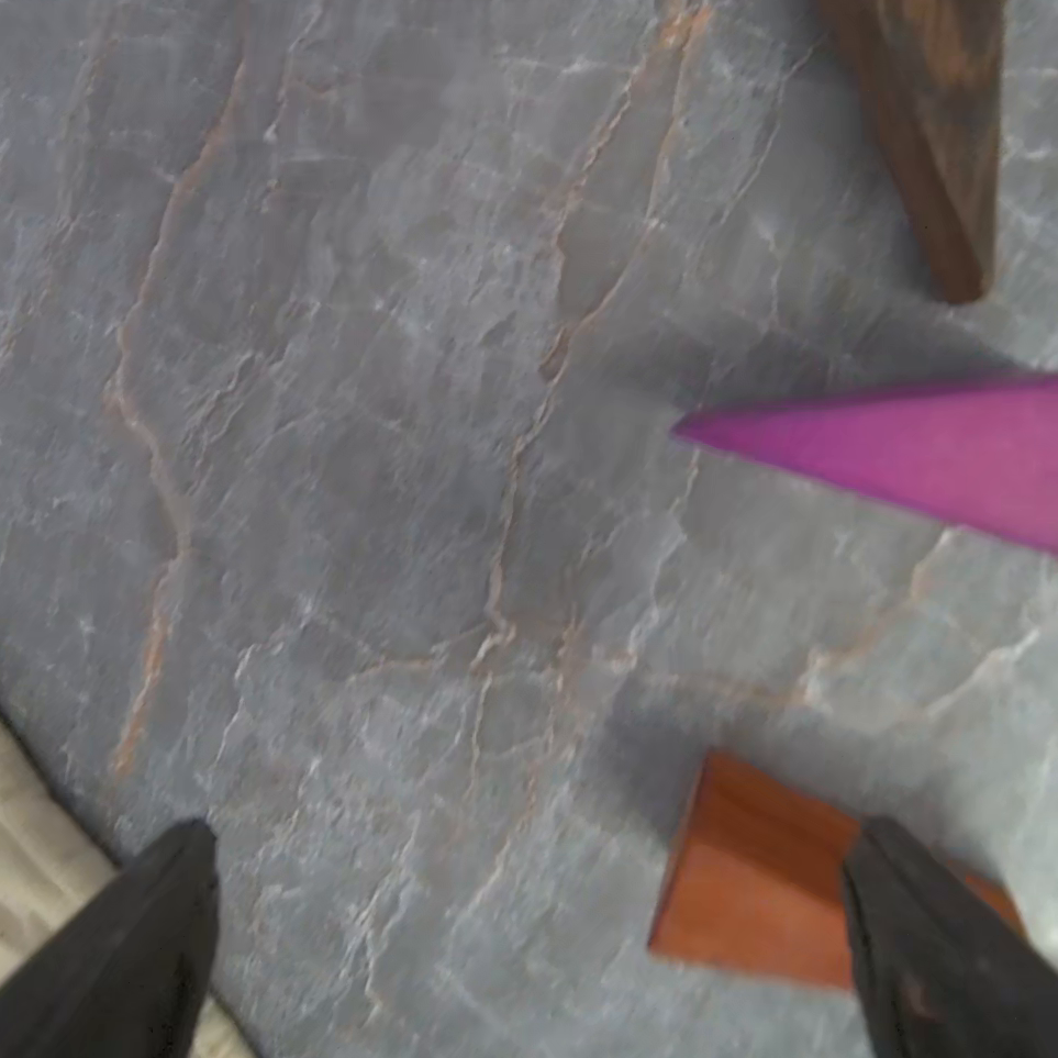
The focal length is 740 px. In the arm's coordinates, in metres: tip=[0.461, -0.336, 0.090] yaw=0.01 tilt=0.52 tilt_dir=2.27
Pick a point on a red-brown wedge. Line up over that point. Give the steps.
Red-brown wedge: at (756, 875)
Spot straight below the gripper: (631, 665)
Gap right in the image: about 0.028 m
Gap up in the image: about -0.020 m
Image right, in the arm's axes = (cos(yaw), sin(yaw)) = (cos(0.01), sin(0.01)) = (1.000, 0.010)
Image up, in the arm's axes = (-sin(yaw), cos(yaw)) = (-0.010, 1.000)
Move = gap right * image right + gap up * image up = 0.028 * (1.000, 0.010) + (-0.020) * (-0.010, 1.000) = (0.028, -0.020) m
New position = tip + move = (0.461, -0.336) + (0.028, -0.020) = (0.489, -0.356) m
Distance to move = sqrt(0.028^2 + (-0.020)^2) = 0.034 m
Lined up to begin with (within 0.02 m)? 0.034 >= 0.02, so no
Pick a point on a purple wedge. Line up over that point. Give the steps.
Purple wedge: at (938, 468)
Spot straight below the gripper: (631, 665)
Gap right in the image: about 0.052 m
Gap up in the image: about 0.045 m
Image right, in the arm's axes = (cos(yaw), sin(yaw)) = (cos(0.01), sin(0.01)) = (1.000, 0.010)
Image up, in the arm's axes = (-sin(yaw), cos(yaw)) = (-0.010, 1.000)
Move = gap right * image right + gap up * image up = 0.052 * (1.000, 0.010) + 0.045 * (-0.010, 1.000) = (0.052, 0.046) m
New position = tip + move = (0.461, -0.336) + (0.052, 0.046) = (0.513, -0.290) m
Distance to move = sqrt(0.052^2 + 0.046^2) = 0.069 m
Lined up to begin with (within 0.02 m)? 0.069 >= 0.02, so no
